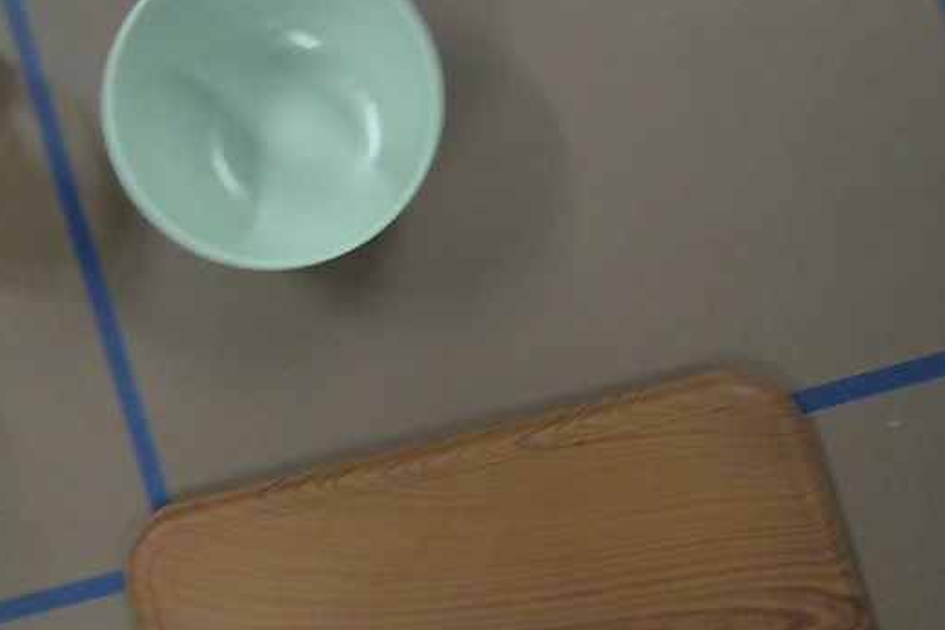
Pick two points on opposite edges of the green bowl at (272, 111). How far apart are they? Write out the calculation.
Physical size ≈ 13.6 cm
Edge pixels: (102, 102), (443, 102)
Size in pixels = 443 − 102 = 341 px
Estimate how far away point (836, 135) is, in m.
0.36
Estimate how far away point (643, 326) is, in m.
0.37
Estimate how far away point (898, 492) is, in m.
0.35
